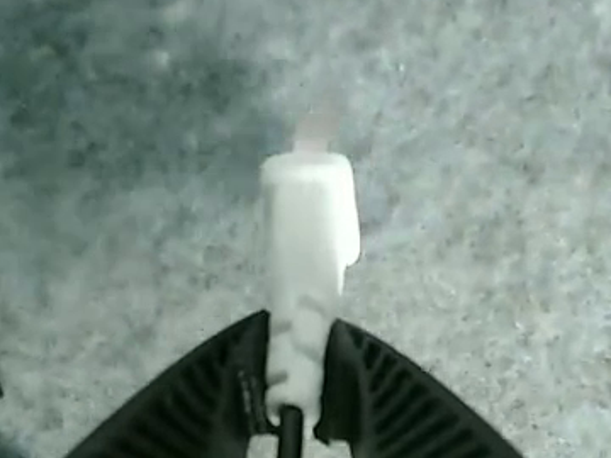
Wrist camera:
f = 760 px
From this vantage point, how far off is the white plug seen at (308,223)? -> Approximately 12.6 centimeters
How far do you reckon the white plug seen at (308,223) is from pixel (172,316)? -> Approximately 5.7 centimeters
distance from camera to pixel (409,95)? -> Approximately 15.3 centimeters
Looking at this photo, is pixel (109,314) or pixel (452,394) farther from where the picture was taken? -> Pixel (109,314)
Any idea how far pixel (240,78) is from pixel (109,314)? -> Approximately 5.9 centimeters
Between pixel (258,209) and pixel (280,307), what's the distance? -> Approximately 4.2 centimeters
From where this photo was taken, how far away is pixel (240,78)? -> Approximately 15.4 centimeters
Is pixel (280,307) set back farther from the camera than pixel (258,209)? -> No
